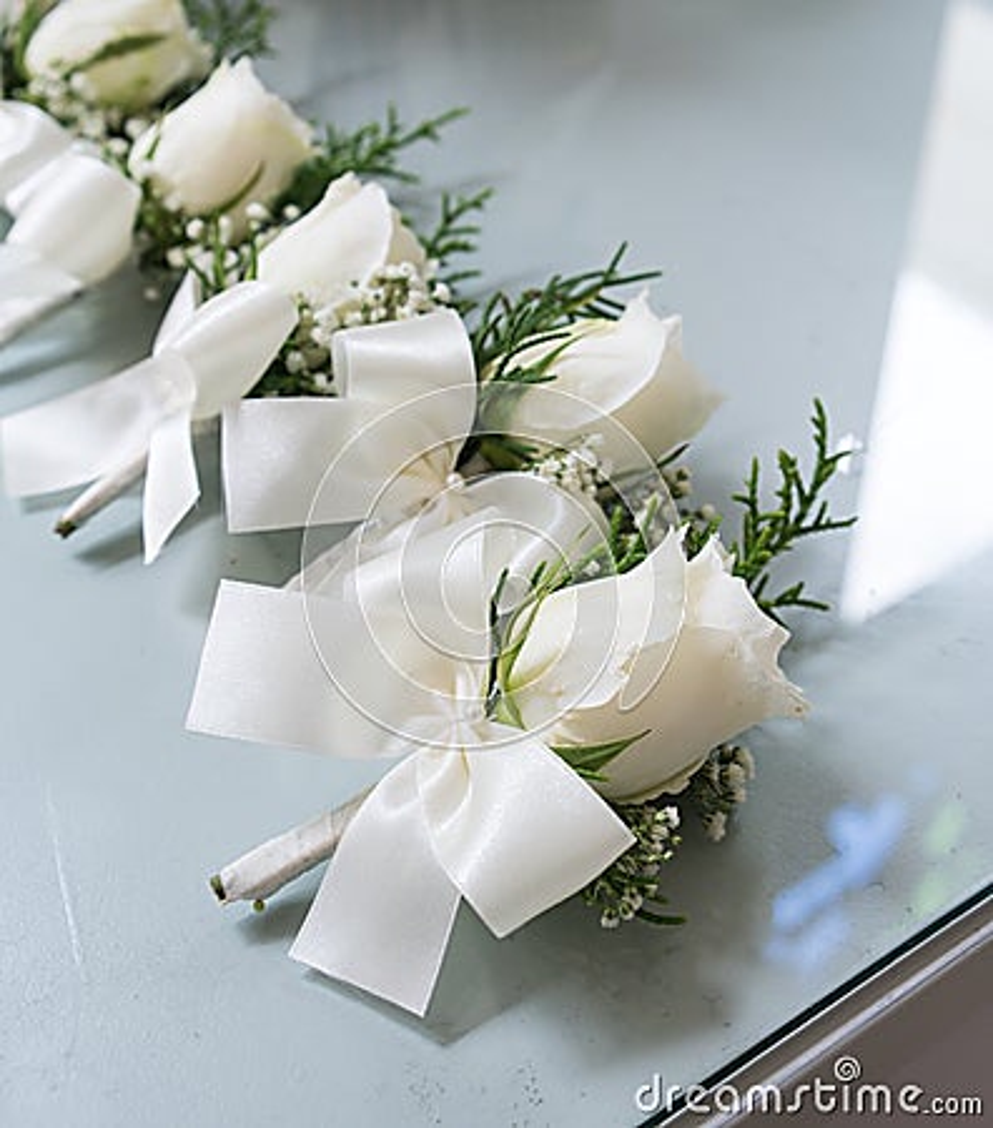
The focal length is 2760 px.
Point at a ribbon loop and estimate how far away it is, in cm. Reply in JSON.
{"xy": [354, 429], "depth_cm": 48.4}
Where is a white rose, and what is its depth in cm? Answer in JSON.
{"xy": [653, 668], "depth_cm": 42.4}
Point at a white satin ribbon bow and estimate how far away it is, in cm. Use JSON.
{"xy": [435, 708], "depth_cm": 44.2}
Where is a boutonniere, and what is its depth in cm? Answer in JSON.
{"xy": [505, 675], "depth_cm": 43.9}
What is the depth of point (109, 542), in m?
0.516
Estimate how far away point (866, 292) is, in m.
0.585
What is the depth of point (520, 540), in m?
0.455
